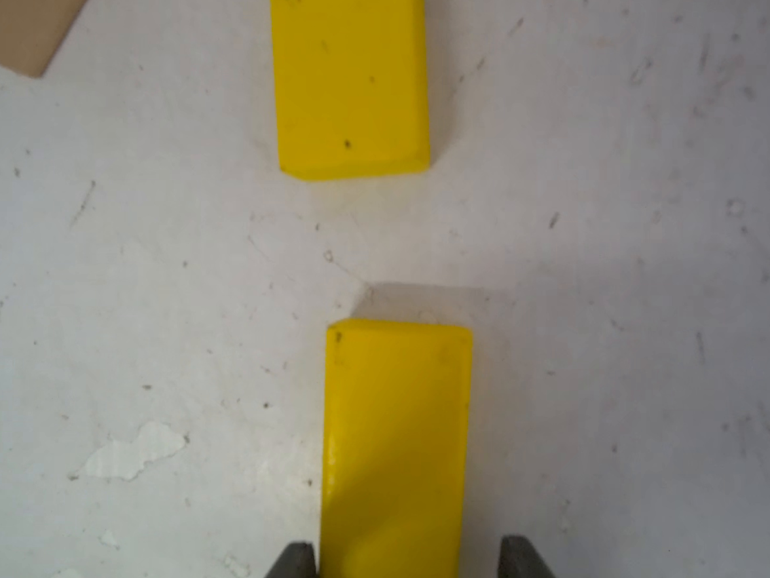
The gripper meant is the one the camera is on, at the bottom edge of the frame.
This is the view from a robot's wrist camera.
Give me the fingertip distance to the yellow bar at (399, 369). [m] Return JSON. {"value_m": 0.041}
